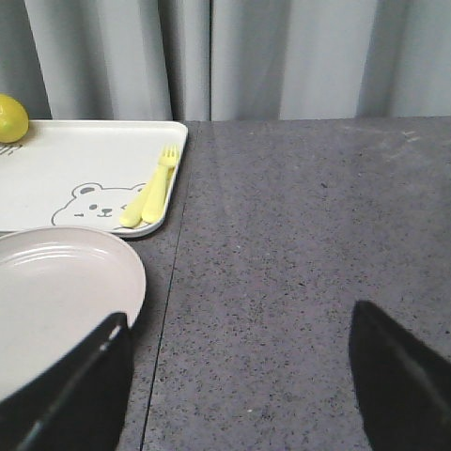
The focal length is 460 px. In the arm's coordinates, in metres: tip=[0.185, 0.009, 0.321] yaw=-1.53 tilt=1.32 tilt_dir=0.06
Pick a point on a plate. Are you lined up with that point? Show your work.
Plate: at (23, 310)
Where the gripper would land if lowered straight down: below the image
Gap right in the image ≈ -0.209 m
Gap up in the image ≈ 0.212 m
Image right, in the arm's axes = (cos(yaw), sin(yaw)) = (cos(-1.53), sin(-1.53)) = (0.041, -0.999)
Image up, in the arm's axes = (-sin(yaw), cos(yaw)) = (0.999, 0.041)
Move = gap right × image right + gap up × image up = -0.209 × (0.041, -0.999) + 0.212 × (0.999, 0.041) = (0.203, 0.217) m
New position = tip + move = (0.185, 0.009) + (0.203, 0.217) = (0.388, 0.226) m
Distance to move = √(0.203² + 0.217²) = 0.297 m
Lined up (within 0.02 m)? 0.297 ≥ 0.02, so no
